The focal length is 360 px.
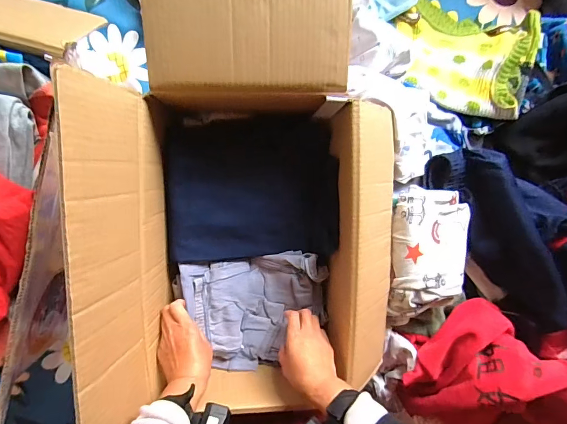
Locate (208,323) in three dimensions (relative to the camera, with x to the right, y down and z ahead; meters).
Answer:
(-0.124, 0.186, 0.603)

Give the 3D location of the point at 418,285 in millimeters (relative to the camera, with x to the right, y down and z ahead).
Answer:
(223, 123, 599)

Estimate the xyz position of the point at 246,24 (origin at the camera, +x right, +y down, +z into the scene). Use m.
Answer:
(-0.046, -0.234, 0.451)

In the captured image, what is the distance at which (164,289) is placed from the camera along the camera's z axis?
0.582m

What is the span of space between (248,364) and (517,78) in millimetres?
694

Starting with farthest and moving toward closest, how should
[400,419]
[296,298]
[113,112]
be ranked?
[400,419], [296,298], [113,112]

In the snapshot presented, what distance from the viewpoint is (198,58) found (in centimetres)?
45.9

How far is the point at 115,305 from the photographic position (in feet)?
1.436

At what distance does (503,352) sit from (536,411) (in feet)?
0.672

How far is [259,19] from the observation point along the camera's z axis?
1.480 ft

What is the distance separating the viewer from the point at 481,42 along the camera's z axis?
2.251 feet

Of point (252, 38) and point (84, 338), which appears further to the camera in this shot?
point (252, 38)

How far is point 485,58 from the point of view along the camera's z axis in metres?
0.656

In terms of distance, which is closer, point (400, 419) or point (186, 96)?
point (186, 96)

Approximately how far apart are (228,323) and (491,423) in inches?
23.64

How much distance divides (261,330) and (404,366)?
278 mm

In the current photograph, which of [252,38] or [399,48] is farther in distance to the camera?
[399,48]

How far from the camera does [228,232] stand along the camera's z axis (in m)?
0.603

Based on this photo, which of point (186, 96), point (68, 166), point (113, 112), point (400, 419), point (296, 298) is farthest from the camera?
point (400, 419)

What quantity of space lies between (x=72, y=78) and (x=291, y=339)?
1.408 feet

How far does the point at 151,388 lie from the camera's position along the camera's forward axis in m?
0.509

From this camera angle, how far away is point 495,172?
626 mm

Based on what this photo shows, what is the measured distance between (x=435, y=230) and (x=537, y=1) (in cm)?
56.2
